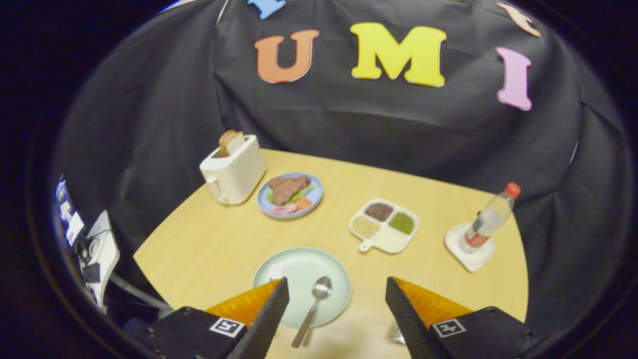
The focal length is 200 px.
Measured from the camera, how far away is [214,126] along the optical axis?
0.939m

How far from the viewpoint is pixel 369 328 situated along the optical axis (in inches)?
9.32

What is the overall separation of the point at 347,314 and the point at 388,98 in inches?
31.29

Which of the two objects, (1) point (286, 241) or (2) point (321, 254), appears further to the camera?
(1) point (286, 241)

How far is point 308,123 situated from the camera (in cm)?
85.9

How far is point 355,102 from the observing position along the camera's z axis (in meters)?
0.733

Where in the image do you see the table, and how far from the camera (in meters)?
(206, 251), 0.419 meters

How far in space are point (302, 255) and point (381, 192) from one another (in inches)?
13.29

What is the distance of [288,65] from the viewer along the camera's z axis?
72.1 cm

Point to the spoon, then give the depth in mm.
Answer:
(314,307), 283 mm

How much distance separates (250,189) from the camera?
60.8 centimetres

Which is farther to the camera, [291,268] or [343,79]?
[343,79]

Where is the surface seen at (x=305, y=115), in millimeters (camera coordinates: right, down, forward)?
(-68, -333, 841)

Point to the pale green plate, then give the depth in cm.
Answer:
[291, 269], 36.6 cm

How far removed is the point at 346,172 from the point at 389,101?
0.368 m

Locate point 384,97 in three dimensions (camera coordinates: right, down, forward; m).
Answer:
(0.243, -0.377, 0.677)

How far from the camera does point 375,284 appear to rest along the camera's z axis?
0.322m

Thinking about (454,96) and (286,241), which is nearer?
(286,241)

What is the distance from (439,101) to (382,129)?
0.275 metres

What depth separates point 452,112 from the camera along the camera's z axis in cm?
58.9
